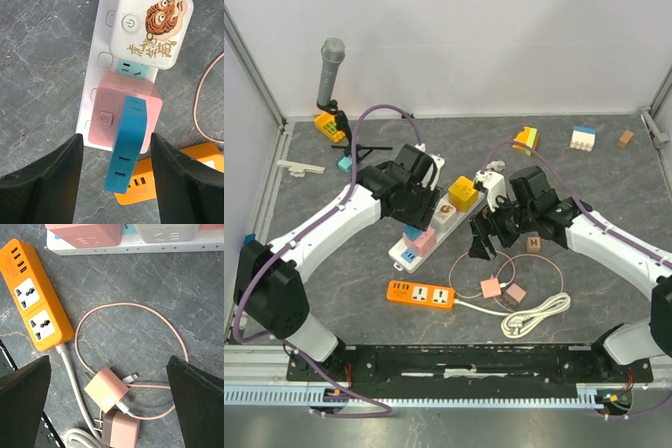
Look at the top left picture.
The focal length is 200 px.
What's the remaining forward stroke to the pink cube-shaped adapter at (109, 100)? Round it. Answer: 4 centimetres
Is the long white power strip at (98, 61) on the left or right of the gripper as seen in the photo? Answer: left
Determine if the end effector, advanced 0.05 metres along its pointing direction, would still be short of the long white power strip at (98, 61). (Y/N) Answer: Y
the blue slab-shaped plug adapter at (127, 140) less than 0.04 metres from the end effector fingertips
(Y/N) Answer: Y
